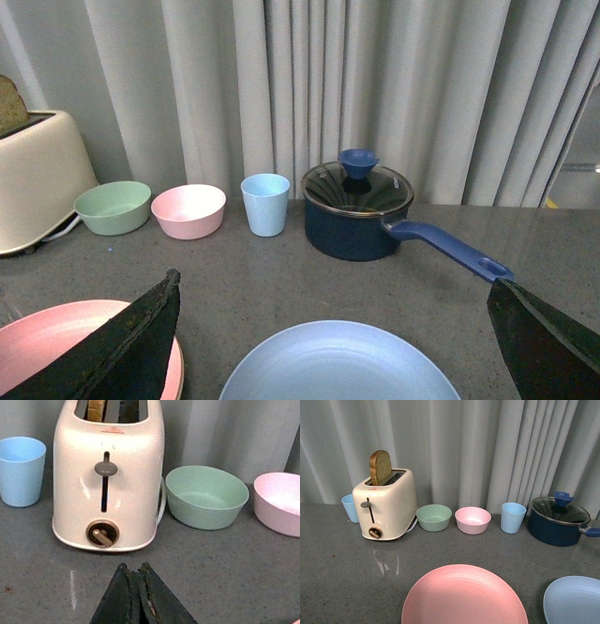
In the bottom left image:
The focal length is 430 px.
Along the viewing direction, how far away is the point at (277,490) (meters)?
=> 0.706
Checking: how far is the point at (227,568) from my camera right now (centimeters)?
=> 56.7
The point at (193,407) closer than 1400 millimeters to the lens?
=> yep
